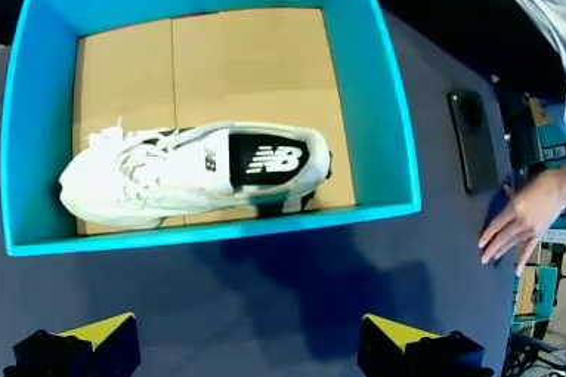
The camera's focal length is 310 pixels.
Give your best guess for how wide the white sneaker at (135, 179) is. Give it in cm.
7.8

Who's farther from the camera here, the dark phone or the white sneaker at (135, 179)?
dark phone

